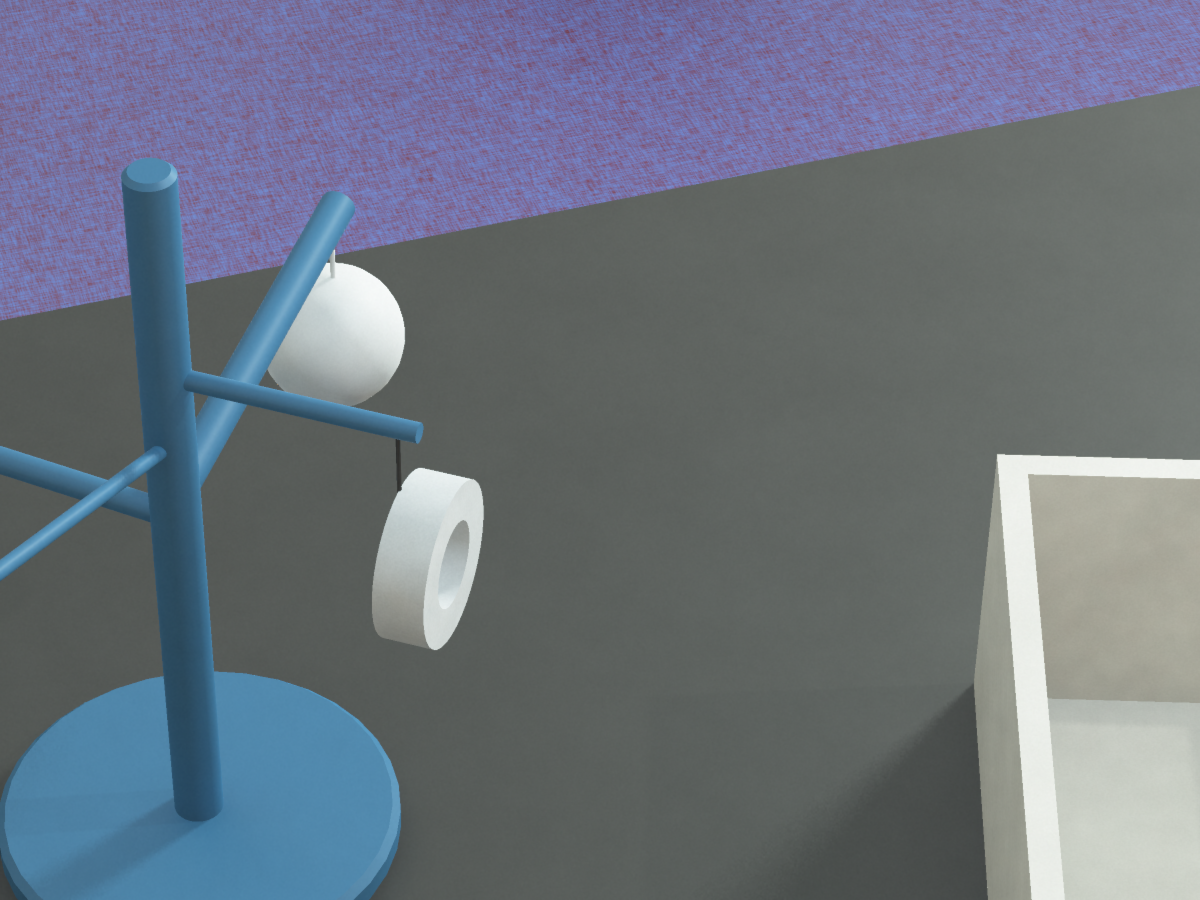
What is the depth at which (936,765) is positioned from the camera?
4.906 ft

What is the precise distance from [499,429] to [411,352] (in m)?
0.067

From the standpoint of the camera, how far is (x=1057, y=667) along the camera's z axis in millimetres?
1510

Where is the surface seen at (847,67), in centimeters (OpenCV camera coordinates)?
(22.3, -34.5, 343.5)

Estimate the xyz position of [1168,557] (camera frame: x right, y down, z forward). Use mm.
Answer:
(220, 42, 1471)

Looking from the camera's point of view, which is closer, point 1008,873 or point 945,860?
point 1008,873

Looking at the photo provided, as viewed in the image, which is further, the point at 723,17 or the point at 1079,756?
the point at 723,17

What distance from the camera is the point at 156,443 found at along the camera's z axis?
52.30 inches

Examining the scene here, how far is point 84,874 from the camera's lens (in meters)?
1.426

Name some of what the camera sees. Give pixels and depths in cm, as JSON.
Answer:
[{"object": "ball", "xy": [342, 339], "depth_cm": 145.6}]

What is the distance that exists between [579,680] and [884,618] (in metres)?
0.131

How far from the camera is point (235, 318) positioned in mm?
1708

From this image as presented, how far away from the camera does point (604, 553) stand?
1589 mm

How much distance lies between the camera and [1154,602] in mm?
1486

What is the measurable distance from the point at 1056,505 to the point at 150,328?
0.370 meters

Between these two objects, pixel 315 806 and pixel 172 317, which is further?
pixel 315 806

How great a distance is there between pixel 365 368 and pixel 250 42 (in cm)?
203.3

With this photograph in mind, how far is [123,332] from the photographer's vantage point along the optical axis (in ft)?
5.576
